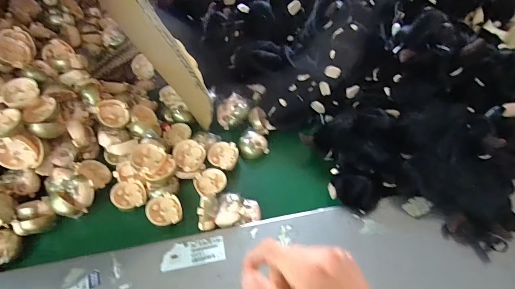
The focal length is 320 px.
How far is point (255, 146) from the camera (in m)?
0.534
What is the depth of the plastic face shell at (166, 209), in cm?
45.3
